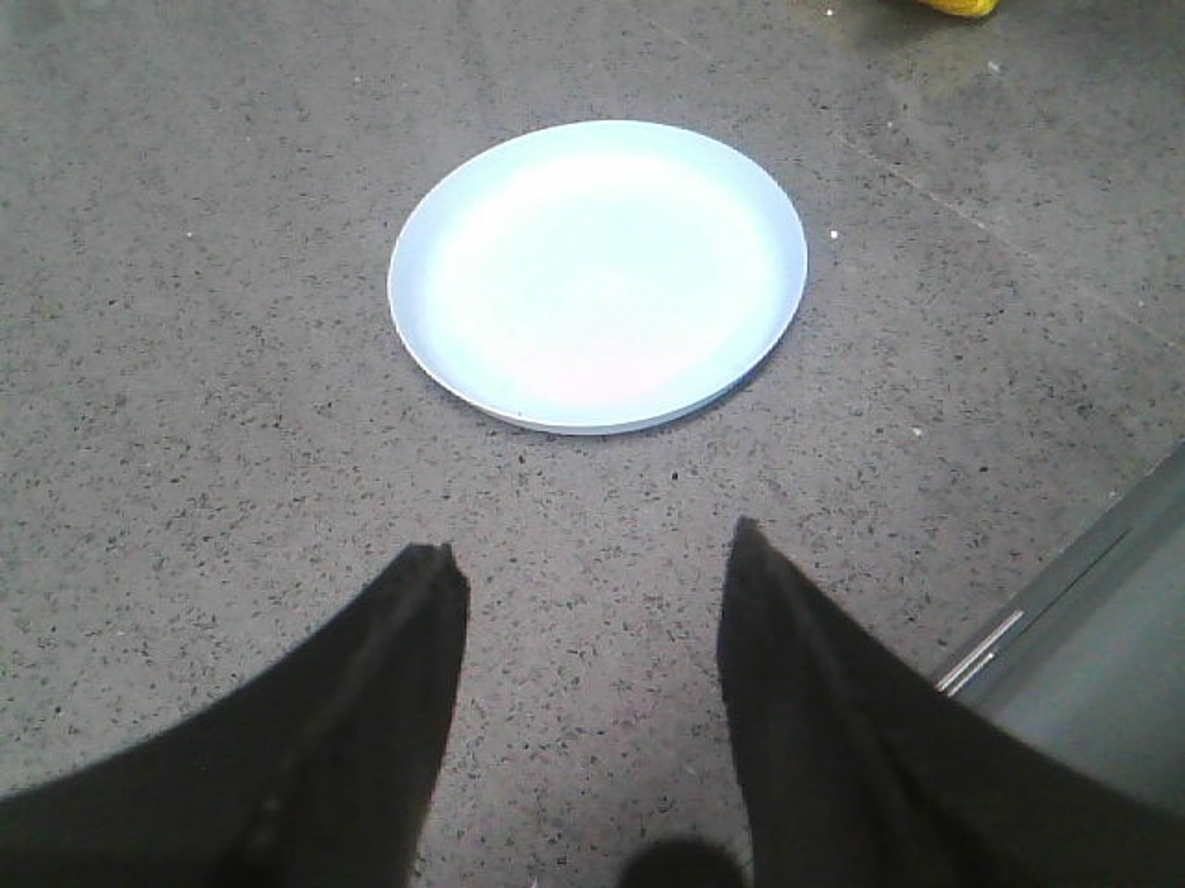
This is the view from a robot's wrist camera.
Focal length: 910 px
Tell me the width of the plate at [598, 272] in the real world. In m, please.
Answer: 0.18 m
Please tell me the depth of the plate at [598, 272] as seen from the camera. In m, please.
Answer: 0.41 m
